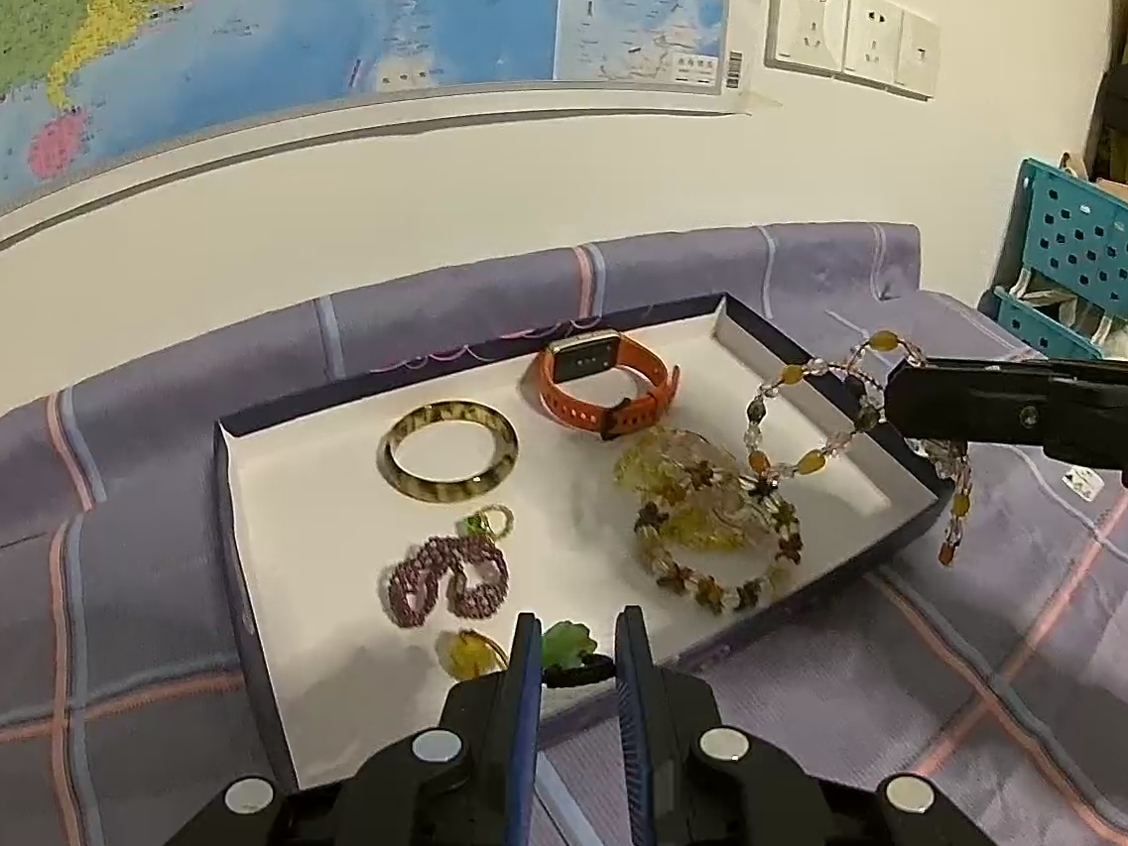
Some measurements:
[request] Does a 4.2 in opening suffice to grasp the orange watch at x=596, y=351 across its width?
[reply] yes
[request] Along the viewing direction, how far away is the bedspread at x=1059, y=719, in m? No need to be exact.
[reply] 0.19 m
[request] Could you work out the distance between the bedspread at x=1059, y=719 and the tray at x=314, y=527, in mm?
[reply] 338 mm
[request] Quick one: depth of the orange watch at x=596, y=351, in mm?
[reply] 324 mm
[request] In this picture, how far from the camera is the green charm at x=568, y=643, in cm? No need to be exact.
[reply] 13 cm
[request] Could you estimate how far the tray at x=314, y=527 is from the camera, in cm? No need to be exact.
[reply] 24 cm
